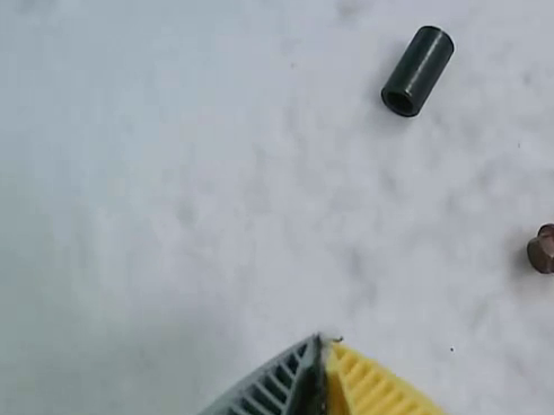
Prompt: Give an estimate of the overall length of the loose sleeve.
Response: Around 3.5cm

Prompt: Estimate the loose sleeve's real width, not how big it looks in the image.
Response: Around 1.6cm

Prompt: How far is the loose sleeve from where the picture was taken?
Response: Around 19.0cm

